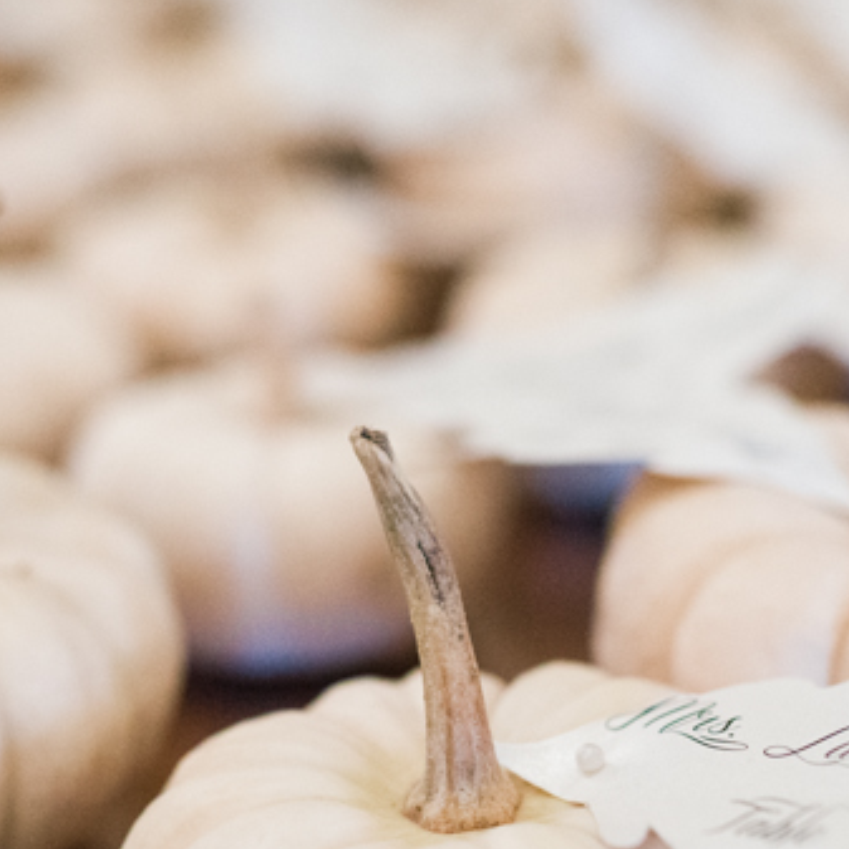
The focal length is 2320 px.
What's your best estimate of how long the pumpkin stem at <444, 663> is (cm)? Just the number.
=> 4.7
